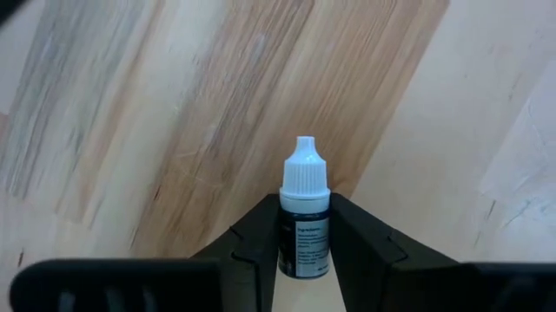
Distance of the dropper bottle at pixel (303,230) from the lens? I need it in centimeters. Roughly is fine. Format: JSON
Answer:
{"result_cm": 9}
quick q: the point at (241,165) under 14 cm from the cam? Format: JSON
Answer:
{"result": true}
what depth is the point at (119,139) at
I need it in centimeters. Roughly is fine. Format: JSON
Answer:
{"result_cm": 10}
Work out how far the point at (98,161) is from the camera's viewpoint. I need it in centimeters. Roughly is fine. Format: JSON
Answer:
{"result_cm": 11}
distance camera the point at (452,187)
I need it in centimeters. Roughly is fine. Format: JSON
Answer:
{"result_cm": 11}
